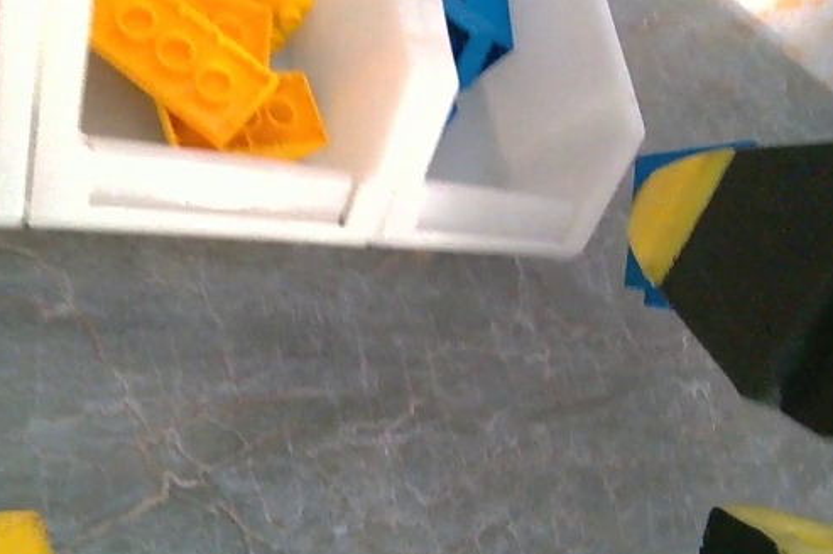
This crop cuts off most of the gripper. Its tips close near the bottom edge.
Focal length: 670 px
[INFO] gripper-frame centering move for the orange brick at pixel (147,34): Left: 75 millimeters, up: 55 millimeters
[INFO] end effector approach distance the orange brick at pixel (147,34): 165 millimeters
